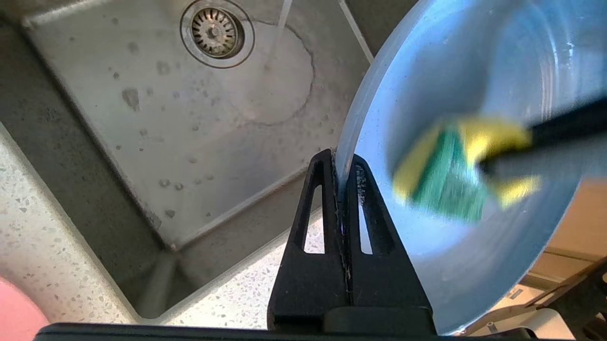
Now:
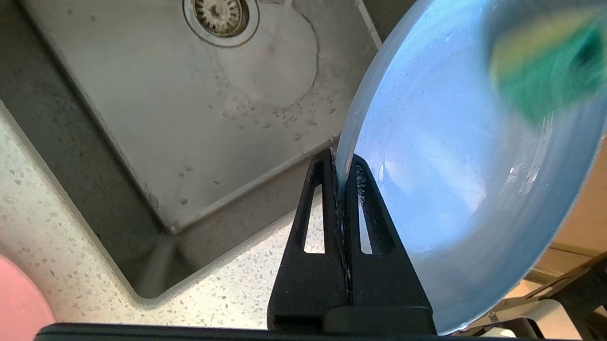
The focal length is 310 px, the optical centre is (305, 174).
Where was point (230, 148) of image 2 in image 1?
[228, 165]
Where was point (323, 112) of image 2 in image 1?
[318, 127]
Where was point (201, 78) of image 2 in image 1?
[199, 99]
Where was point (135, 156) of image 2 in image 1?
[136, 176]
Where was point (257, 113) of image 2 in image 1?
[254, 131]
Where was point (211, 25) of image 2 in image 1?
[208, 47]
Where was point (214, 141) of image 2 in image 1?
[212, 159]
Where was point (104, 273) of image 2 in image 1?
[106, 295]
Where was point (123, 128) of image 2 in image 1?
[123, 149]
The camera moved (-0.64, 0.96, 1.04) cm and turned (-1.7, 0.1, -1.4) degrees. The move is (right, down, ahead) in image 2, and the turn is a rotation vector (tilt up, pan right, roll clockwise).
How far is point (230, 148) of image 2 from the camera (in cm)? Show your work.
Same point in image 1: (228, 165)
Lens distortion: small
Corrected for the turn = (228, 165) rotated by (1.7, -0.1, 1.4) degrees = (228, 154)
Parallax in y = 154 − 148 = 6 px, too small to triangulate
Depth by eye ≈ 48.6 cm
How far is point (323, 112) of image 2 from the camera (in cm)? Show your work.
Same point in image 1: (318, 127)
Lens distortion: small
Corrected for the turn = (318, 127) rotated by (1.7, -0.1, 1.4) degrees = (319, 118)
Parallax in y = 118 − 112 = 6 px, too small to triangulate
Depth by eye ≈ 53.7 cm
